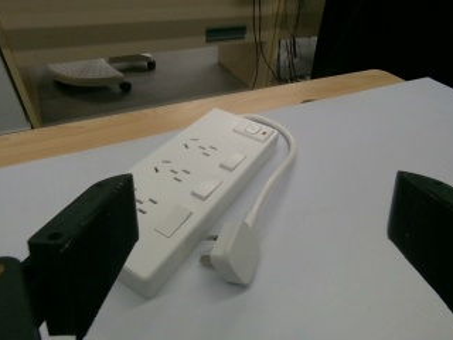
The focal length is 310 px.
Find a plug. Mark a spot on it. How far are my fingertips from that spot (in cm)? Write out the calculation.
Where the fingertips would meet: pixel (255, 190), depth ≈ 11.4 cm
Plug: pixel (232, 258), depth ≈ 20.3 cm
Forward = object depth − fingertip depth = 20.3 − 11.4 = 8.9 cm
Right of the fingertips ≈ -0.8 cm
Down from the fingertips ≈ 5.1 cm
Straight-line distance = √(forward² + right² + down²) = √(8.9² + (-0.8)² + 5.1²) = 10.3 cm
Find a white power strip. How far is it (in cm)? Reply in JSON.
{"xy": [194, 173], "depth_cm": 27.5}
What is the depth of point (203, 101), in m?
0.467
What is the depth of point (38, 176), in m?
0.293
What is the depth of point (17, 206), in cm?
26.3
